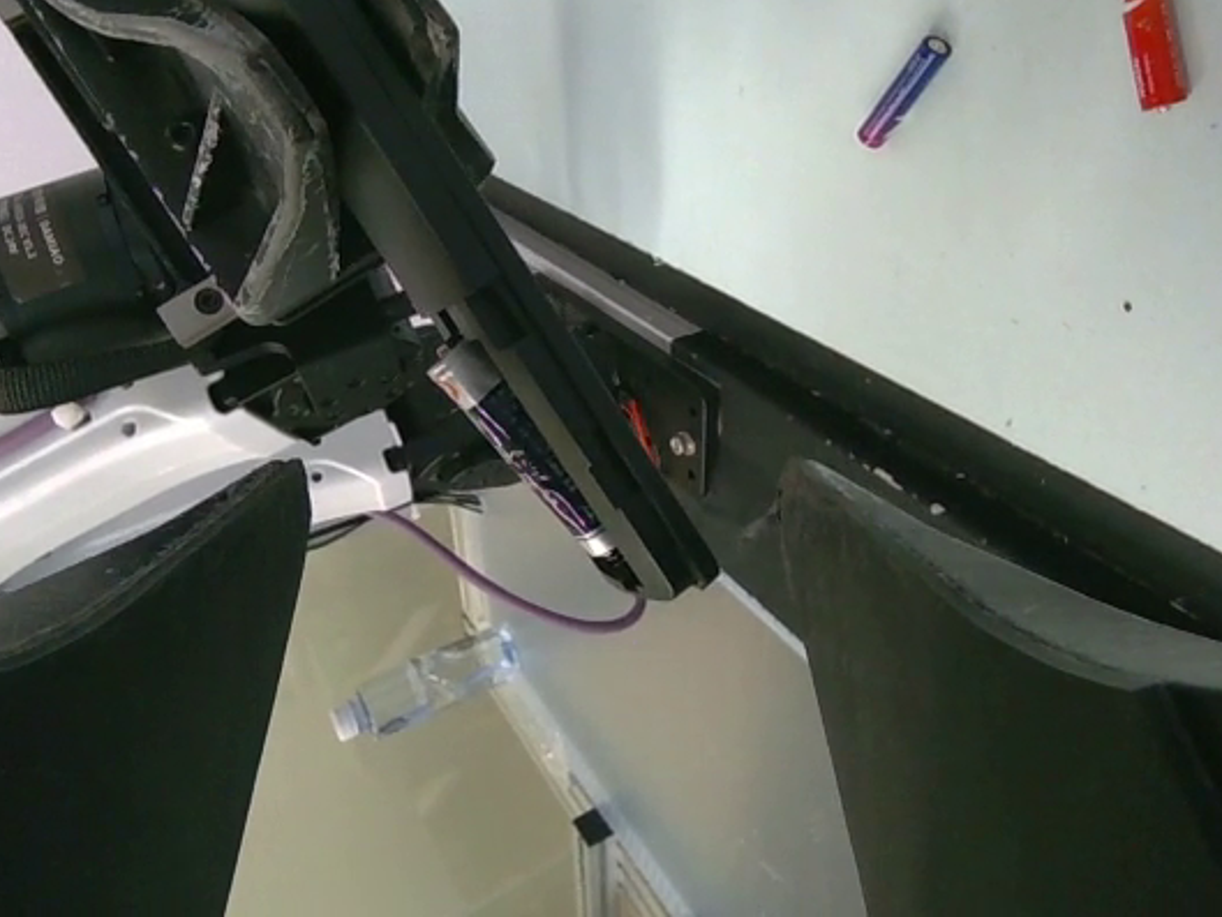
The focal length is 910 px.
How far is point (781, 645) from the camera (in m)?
0.48
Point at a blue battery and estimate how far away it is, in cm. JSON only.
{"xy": [934, 51], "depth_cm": 28.8}
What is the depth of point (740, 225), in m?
0.41
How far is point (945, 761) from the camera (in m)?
0.09
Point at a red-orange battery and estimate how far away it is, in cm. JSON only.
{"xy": [1153, 45], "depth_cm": 22.8}
